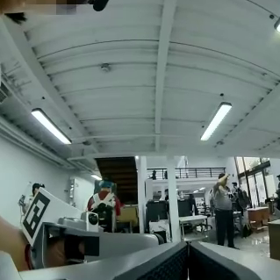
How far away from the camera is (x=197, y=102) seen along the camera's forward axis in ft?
7.539

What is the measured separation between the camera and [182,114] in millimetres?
2640

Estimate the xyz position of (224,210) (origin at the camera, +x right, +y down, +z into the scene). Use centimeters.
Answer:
(158.7, 134.8, 195.1)

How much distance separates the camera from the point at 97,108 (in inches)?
105.15

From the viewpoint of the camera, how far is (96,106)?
262.9 cm

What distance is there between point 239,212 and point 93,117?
4.340 m

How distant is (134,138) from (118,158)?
1.136 m

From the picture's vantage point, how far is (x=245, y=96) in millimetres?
1875

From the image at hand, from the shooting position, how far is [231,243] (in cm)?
168.8

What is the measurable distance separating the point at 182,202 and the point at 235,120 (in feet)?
8.646

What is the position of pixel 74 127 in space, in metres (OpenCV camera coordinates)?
(-1.365, -0.290, 2.934)

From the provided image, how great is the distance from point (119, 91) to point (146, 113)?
690mm

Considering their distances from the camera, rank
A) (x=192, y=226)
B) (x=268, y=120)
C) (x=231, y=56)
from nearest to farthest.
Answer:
(x=231, y=56) → (x=268, y=120) → (x=192, y=226)

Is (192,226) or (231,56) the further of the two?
(192,226)

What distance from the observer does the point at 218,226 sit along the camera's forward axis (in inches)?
74.76

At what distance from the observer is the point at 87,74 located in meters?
2.009

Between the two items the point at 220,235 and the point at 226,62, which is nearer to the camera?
the point at 226,62

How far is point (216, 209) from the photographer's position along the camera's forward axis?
206.8cm

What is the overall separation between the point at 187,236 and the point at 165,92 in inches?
134.94

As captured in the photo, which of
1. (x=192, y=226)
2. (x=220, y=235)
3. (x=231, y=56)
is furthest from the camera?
(x=192, y=226)

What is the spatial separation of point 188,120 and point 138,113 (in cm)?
107.2

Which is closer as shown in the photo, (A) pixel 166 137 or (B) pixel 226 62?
(B) pixel 226 62

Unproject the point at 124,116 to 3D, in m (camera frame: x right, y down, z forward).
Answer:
(-0.320, -0.474, 2.841)
